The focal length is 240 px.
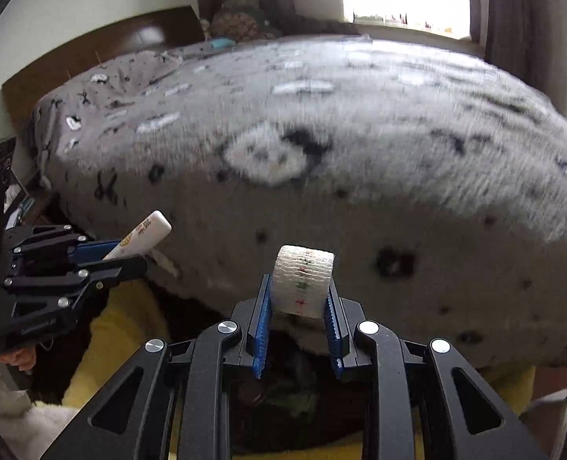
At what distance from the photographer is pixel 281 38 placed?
4.282ft

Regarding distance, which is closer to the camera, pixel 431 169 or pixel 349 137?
pixel 431 169

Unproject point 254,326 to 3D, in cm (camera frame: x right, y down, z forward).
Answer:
(-1.1, 3.6, 8.6)

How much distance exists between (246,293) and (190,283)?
0.326 ft

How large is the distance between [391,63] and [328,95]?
321 millimetres

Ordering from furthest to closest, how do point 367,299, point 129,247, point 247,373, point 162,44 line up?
point 162,44, point 367,299, point 129,247, point 247,373

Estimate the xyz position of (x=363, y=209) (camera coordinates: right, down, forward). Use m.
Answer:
(0.053, -0.014, 0.155)

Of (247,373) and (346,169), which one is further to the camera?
(346,169)

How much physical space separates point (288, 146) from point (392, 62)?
0.501m

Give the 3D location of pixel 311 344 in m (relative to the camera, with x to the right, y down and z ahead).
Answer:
(0.031, 0.133, 0.256)

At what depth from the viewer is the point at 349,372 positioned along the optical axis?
0.207 ft

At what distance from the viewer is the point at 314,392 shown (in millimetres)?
410

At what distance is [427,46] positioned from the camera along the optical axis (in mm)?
1069

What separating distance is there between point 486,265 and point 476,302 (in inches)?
1.25

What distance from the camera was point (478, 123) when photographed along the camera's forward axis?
0.627ft

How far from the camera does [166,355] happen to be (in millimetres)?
66

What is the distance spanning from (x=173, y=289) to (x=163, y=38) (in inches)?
67.10

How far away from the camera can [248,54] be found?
0.766m

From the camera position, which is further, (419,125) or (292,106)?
(292,106)

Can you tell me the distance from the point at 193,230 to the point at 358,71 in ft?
1.318

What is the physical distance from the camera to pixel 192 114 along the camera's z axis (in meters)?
0.306

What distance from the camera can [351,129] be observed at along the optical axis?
0.640 feet

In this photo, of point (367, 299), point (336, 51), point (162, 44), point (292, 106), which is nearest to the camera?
point (367, 299)
